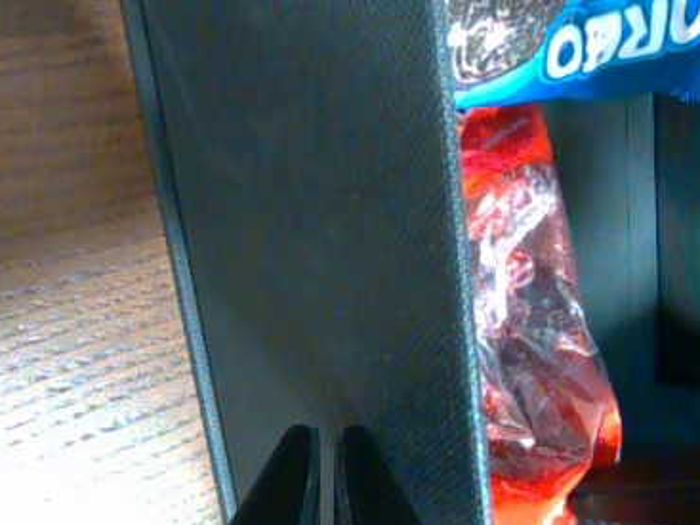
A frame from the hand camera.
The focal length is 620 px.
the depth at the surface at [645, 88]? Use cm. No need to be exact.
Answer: That's 18 cm.
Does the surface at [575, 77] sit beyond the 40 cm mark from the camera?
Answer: Nope
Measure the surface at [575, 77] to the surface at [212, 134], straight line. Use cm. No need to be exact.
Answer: They're about 10 cm apart.
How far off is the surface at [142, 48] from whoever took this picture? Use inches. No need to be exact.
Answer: Depth: 5 in.
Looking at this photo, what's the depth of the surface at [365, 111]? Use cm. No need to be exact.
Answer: Roughly 8 cm from the viewpoint.
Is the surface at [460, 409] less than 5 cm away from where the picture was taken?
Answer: Nope
